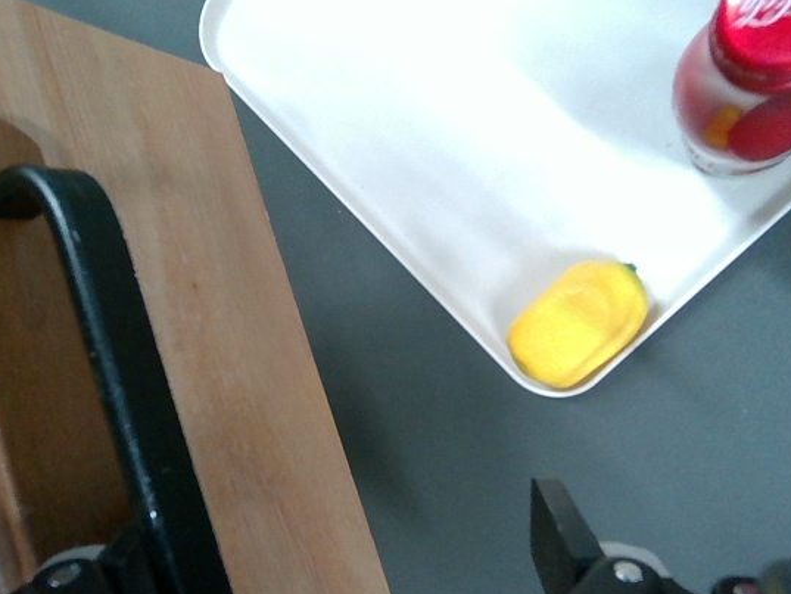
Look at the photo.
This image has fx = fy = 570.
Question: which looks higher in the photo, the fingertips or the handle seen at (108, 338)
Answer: The handle seen at (108, 338).

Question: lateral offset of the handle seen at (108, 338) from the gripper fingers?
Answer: 4.7 centimetres left.

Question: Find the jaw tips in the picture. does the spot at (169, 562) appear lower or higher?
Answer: Lower.

